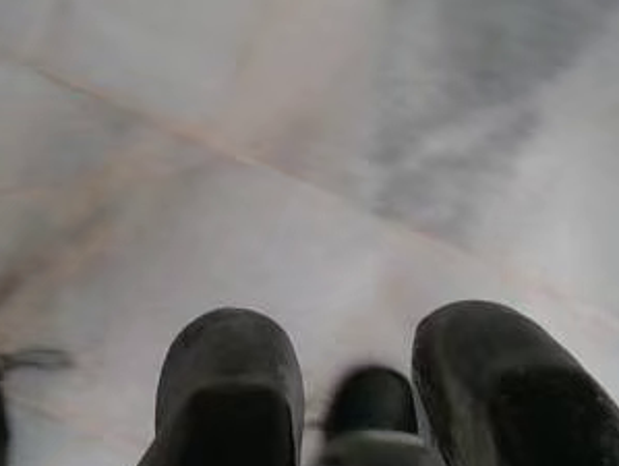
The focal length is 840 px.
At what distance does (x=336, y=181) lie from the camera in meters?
0.63

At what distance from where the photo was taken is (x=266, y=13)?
0.64m

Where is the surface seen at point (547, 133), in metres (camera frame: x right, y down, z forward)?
(0.173, -0.072, 0.634)

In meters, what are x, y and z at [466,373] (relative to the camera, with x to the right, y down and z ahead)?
(0.015, 0.014, 0.082)

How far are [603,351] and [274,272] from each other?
247mm

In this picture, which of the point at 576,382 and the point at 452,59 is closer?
the point at 576,382

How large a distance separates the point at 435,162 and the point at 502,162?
4.8 cm

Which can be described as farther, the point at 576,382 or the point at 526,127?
the point at 526,127

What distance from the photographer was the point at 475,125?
63.3 centimetres

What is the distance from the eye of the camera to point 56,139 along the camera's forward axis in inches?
24.61

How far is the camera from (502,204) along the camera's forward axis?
629 mm

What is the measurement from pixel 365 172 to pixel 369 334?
12.0cm

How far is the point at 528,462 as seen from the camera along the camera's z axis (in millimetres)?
66

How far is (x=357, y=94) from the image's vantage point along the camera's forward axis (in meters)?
0.63

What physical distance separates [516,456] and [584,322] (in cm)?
58.8

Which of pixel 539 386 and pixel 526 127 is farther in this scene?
pixel 526 127

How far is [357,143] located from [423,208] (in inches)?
2.69

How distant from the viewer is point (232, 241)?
622mm

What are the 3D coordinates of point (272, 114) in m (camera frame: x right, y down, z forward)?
(-0.029, -0.088, 0.630)

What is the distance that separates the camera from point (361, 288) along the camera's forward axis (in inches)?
24.48

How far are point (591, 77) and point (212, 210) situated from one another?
0.969 feet
